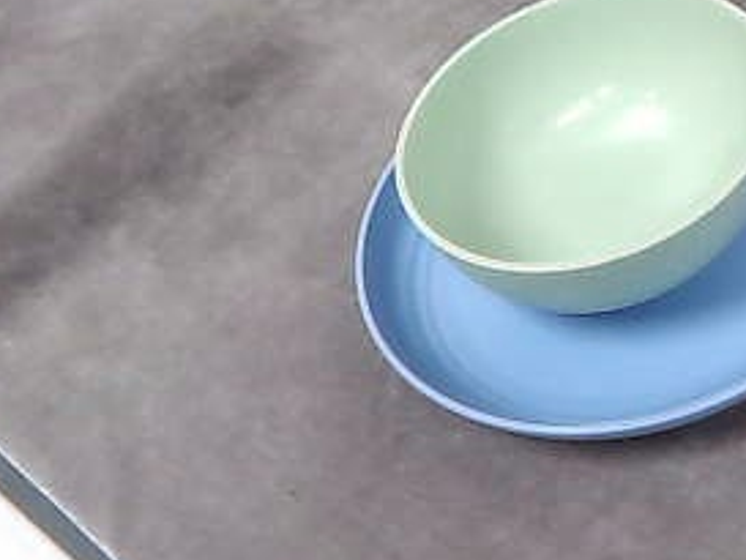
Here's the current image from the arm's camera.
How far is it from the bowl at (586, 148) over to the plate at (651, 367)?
About 10.4 cm.
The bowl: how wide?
About 13.4 cm.
